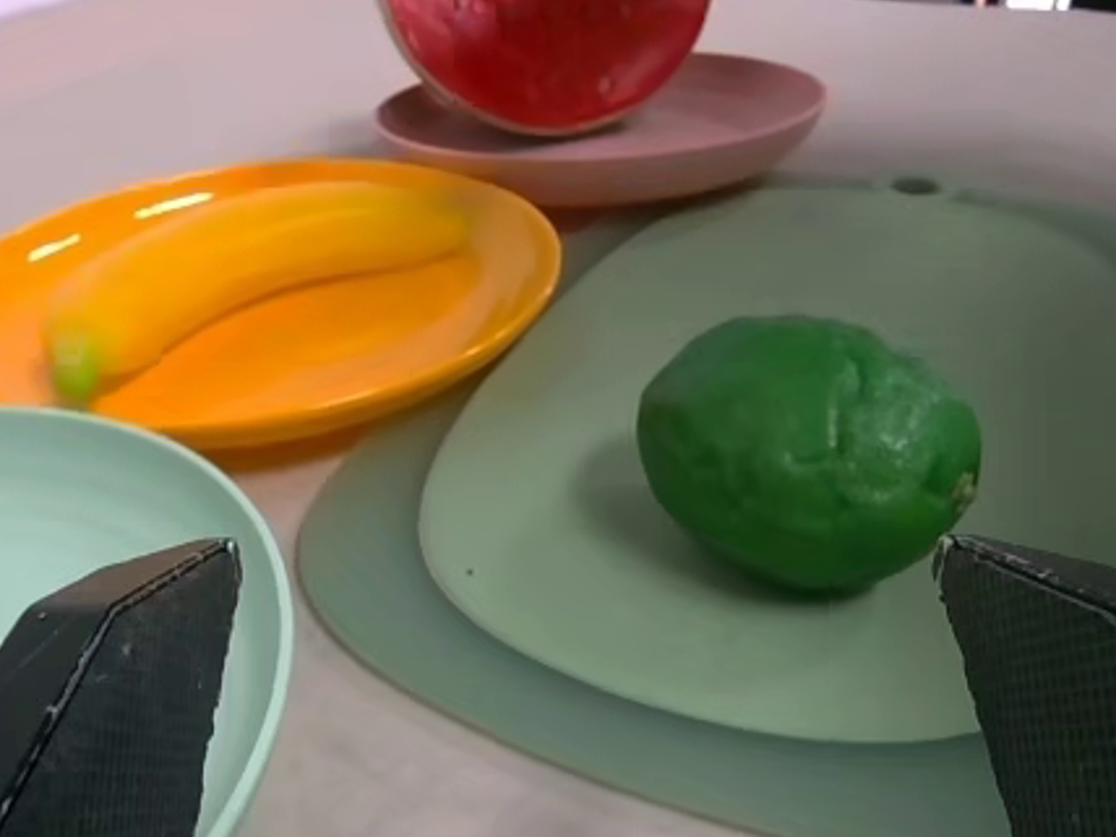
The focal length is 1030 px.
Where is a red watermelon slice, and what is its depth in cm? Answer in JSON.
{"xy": [551, 43], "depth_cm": 44.2}
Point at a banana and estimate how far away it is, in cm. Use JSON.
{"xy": [238, 251], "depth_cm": 33.4}
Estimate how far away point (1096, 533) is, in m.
0.222
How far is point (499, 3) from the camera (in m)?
0.438
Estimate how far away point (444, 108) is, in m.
0.472
